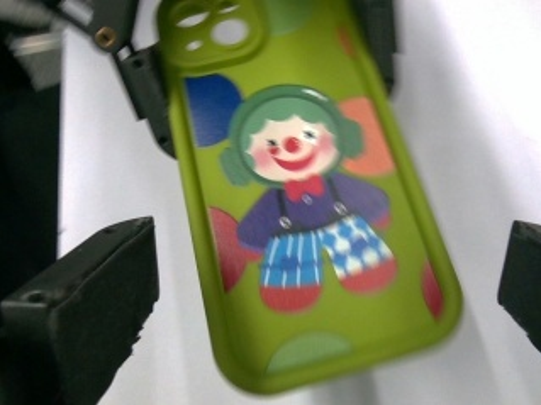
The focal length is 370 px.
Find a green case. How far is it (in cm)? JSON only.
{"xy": [333, 292], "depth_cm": 10.9}
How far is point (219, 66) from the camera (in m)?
0.134
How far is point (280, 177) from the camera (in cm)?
11.9
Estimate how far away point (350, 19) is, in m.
0.139
